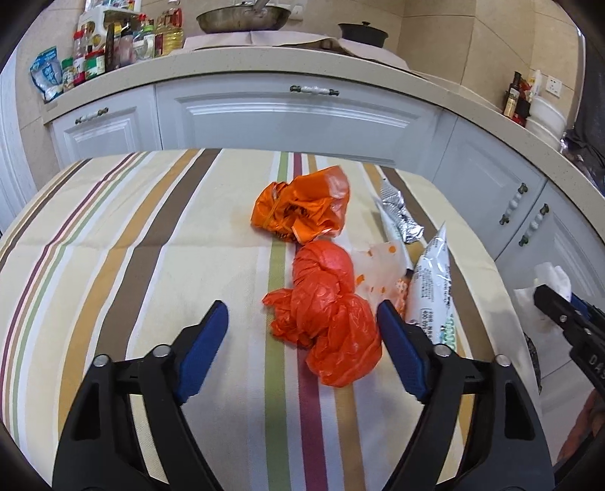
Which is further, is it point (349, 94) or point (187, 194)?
point (349, 94)

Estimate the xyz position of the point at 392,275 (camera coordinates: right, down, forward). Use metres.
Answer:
(0.061, 0.021, 0.151)

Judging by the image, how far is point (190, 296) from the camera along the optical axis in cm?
15.3

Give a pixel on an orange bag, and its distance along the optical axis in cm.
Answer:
[303, 212], 18.0 cm

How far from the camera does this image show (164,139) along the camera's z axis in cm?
48.6

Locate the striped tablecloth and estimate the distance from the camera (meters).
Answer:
(114, 242), 0.176 meters

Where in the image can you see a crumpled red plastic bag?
(325,306)

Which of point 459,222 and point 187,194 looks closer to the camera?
point 187,194

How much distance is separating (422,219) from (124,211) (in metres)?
0.356

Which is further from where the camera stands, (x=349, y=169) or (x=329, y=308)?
(x=349, y=169)

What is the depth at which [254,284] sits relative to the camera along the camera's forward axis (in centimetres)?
16.9

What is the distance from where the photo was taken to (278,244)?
0.658ft

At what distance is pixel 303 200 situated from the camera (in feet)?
0.582

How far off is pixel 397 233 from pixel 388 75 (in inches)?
19.36

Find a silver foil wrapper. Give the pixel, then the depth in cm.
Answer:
(399,217), 22.8 cm

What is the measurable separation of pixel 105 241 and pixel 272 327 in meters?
0.194

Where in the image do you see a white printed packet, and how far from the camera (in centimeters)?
(431,287), 14.4 centimeters

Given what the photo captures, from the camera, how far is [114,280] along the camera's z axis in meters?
0.147

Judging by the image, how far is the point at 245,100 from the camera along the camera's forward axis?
18.42 inches

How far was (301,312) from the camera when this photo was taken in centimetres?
11.8

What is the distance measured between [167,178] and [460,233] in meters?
0.391

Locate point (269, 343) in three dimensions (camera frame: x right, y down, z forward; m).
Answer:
(-0.022, 0.063, 0.138)
